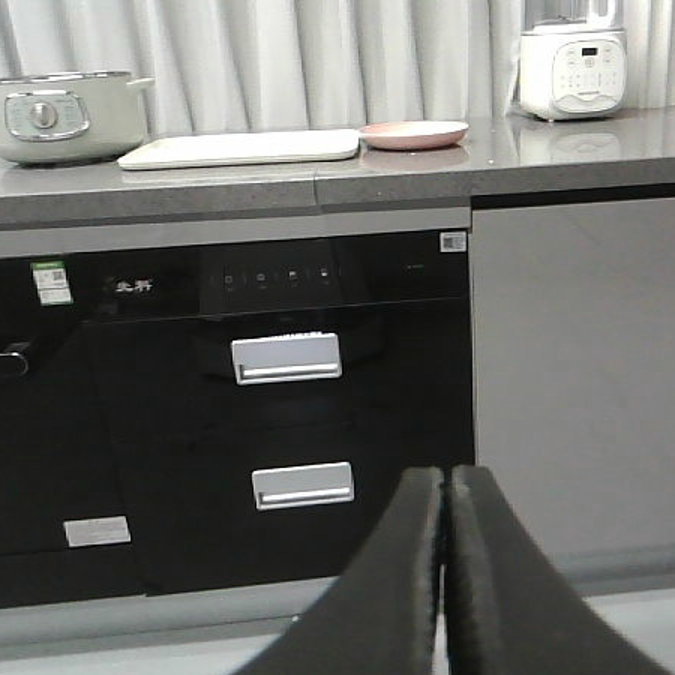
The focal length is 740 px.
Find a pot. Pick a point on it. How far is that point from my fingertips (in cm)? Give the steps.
Where the fingertips would meet: at (450, 522), depth: about 12.0 cm
Pot: at (63, 116), depth: about 118.7 cm
Ahead = object depth - fingertip depth = 118.7 - 12.0 = 106.7 cm
Right of the fingertips: about -61.2 cm
Down from the fingertips: about -38.1 cm
Distance = sqrt(ahead^2 + right^2 + down^2) = sqrt(106.7^2 + (-61.2)^2 + (-38.1)^2) = 128.8 cm
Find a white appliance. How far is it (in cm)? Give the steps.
Location: (573, 56)
Opposite edges: (521, 60), (626, 60)
Apparent size = 626 - 521 = 105 px
Actual size: about 19.7 cm
Distance from the camera = focal length * actual size / apparent size = 740 * 19.7 / 105 = 138.8 cm
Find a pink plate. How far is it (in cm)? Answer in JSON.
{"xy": [380, 131], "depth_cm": 135.8}
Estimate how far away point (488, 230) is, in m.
1.127
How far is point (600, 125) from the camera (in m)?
1.420
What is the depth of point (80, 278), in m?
1.094
